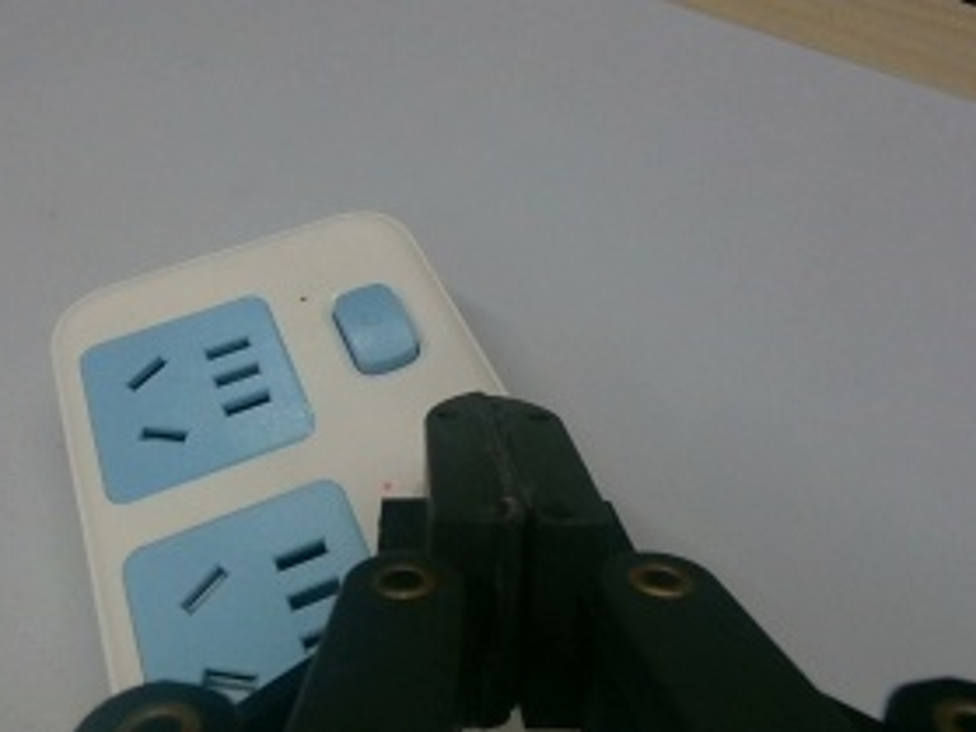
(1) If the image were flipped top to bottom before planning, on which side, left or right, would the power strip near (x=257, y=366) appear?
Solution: left
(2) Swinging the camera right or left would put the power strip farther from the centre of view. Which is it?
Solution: right
